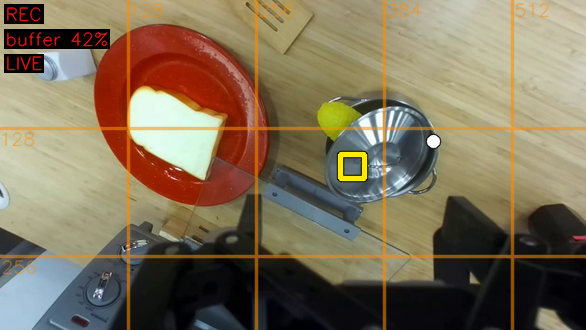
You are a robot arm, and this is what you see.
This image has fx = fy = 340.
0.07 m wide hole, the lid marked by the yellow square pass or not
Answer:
No
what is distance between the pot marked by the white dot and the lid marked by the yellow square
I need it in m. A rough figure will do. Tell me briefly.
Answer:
Estimated: 0.09 m.
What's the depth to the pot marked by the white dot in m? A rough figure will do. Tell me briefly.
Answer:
0.36 m, roughly.
